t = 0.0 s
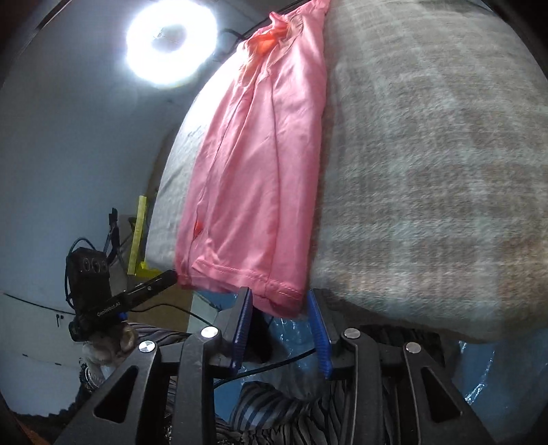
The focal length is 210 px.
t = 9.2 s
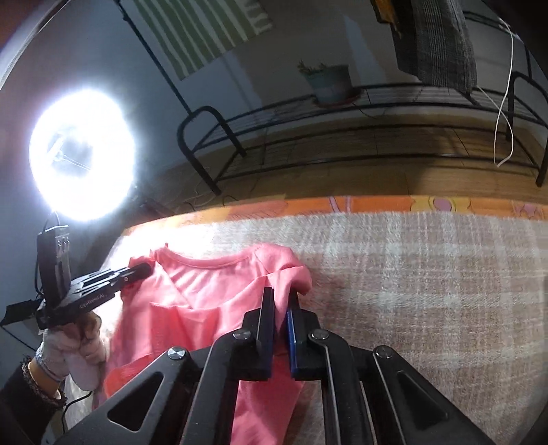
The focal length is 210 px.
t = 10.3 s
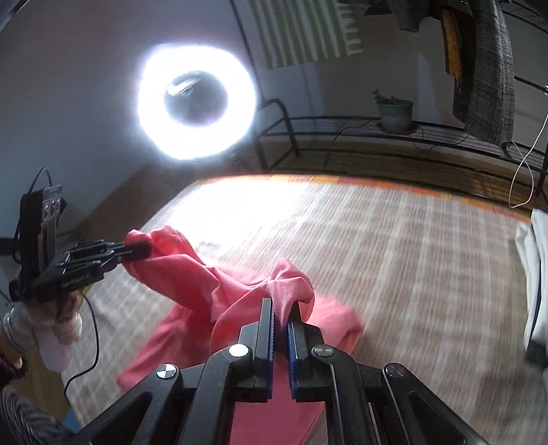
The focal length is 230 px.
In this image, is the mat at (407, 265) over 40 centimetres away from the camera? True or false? false
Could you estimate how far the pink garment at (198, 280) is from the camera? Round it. roughly 22 centimetres
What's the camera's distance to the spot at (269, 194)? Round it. roughly 45 centimetres
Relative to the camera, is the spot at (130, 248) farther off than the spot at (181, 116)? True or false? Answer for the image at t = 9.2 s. false
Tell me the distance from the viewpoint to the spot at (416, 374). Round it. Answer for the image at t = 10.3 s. roughly 15 centimetres
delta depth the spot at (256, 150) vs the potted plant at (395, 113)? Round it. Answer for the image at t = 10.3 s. roughly 34 centimetres
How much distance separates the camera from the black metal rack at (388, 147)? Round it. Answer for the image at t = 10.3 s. roughly 109 centimetres
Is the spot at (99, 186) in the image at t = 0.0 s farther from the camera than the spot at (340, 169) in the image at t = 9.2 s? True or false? true
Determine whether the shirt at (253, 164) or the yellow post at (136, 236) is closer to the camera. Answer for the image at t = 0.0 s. the shirt
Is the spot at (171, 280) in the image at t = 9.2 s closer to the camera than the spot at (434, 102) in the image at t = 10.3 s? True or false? true
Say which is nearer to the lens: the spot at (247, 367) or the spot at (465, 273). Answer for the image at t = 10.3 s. the spot at (247, 367)
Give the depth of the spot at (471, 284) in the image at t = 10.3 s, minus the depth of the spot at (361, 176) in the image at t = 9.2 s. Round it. -45 centimetres
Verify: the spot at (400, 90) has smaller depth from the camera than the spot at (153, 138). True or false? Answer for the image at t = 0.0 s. true
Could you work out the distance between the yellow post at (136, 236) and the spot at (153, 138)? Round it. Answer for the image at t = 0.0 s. roughly 185 centimetres
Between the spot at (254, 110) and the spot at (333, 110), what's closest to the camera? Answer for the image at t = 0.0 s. the spot at (333, 110)
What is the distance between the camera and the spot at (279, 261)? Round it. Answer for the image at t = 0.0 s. roughly 13 centimetres
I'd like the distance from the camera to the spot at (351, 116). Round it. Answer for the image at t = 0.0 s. roughly 12 centimetres
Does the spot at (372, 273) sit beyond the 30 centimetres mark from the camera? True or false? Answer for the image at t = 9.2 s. false
